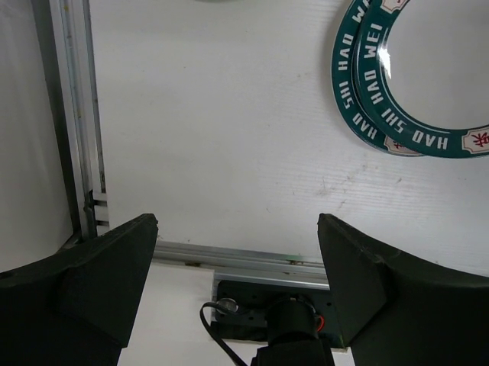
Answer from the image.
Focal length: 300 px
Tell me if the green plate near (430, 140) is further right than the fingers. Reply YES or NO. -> YES
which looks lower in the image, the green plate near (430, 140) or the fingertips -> the fingertips
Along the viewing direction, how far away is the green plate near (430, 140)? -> about 29 centimetres
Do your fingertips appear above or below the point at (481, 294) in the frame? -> above
